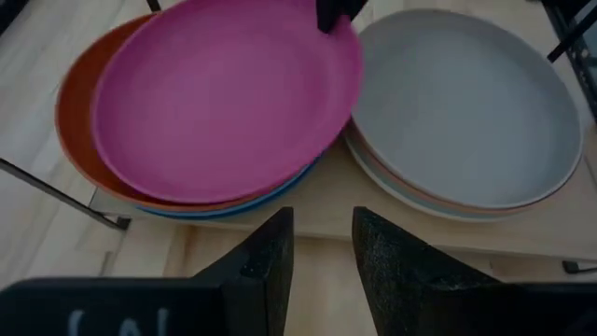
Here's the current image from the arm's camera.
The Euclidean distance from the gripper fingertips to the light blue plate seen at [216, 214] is 4.1 inches.
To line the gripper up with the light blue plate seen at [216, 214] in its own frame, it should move 2.5 inches to the left and 1.4 inches down.
